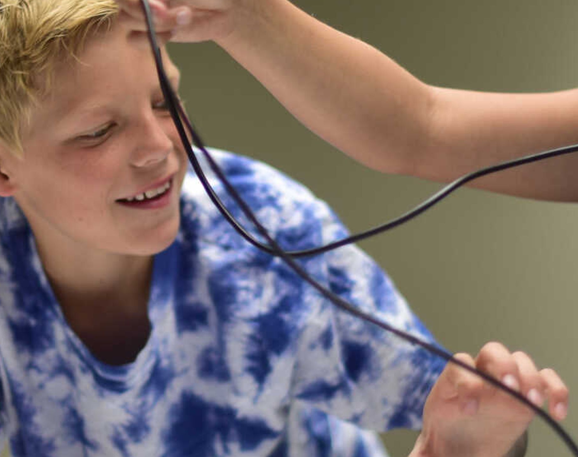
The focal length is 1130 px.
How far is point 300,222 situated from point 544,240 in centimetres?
125

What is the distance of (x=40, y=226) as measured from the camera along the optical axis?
1010 mm

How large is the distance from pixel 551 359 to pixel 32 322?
4.44ft

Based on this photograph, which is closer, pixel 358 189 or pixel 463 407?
pixel 463 407

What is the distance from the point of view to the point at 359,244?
6.52 ft

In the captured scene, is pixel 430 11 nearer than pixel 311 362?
No

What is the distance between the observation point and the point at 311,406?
1.10 meters

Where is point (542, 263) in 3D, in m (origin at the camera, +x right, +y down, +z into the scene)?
(0.48, 0.07, 2.12)

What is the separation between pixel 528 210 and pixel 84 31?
133cm

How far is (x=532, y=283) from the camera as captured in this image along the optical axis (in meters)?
2.11

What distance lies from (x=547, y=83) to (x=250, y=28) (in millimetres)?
1475

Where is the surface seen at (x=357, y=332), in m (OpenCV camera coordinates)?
(0.06, 0.09, 0.97)

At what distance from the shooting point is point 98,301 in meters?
1.03

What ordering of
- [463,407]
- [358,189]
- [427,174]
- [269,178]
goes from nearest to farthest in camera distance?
1. [463,407]
2. [427,174]
3. [269,178]
4. [358,189]

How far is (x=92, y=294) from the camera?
1.03m

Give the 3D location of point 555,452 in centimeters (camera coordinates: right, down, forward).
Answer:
(50, 42, 210)

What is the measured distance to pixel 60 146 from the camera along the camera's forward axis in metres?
0.98

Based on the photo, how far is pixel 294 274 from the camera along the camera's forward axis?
98 cm

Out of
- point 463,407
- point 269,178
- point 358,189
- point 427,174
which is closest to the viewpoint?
point 463,407

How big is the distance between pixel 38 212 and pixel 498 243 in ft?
4.08

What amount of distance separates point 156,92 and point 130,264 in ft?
0.52

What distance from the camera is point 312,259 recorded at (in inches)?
38.0
